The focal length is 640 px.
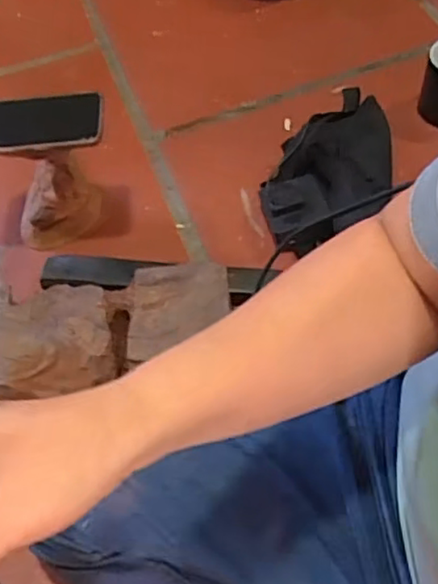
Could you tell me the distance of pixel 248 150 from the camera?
0.84 metres

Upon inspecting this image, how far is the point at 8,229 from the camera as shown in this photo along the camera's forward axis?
0.83 metres

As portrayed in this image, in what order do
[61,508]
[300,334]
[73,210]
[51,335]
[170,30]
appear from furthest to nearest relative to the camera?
[170,30], [73,210], [51,335], [300,334], [61,508]

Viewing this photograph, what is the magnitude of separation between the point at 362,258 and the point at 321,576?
0.838 ft

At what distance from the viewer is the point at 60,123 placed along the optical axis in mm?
631

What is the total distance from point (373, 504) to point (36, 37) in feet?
2.94

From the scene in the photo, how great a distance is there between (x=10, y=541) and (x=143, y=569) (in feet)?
0.91

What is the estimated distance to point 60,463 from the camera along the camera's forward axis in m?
0.27

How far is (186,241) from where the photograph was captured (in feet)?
2.62

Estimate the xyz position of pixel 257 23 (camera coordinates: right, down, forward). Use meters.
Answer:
(0.063, -0.427, 0.967)

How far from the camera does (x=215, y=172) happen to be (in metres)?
0.83

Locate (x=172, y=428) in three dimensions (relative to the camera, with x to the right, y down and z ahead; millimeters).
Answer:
(-21, 60, 298)

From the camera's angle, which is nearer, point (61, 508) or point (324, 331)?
point (61, 508)

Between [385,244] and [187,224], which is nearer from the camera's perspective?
[385,244]

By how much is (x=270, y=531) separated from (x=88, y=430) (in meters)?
0.26

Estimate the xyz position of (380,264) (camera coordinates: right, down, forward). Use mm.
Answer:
(87, -16, 351)

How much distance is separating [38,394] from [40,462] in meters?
0.36

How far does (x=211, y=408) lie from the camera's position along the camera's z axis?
313 millimetres

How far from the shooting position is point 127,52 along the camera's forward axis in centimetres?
95.0

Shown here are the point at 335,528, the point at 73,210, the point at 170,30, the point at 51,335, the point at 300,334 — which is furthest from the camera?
the point at 170,30

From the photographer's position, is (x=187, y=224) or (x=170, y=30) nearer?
(x=187, y=224)

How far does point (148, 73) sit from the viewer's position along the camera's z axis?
0.95m

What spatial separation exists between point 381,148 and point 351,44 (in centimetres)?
30.3
